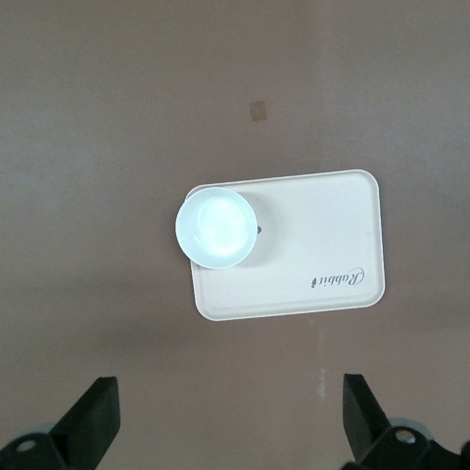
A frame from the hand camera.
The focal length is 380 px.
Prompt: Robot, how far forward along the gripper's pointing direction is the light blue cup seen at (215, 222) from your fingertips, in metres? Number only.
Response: 0.428

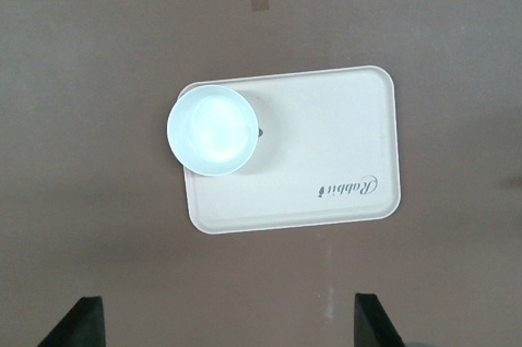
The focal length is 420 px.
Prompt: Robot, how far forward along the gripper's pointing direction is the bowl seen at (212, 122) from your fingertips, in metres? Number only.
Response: 0.427

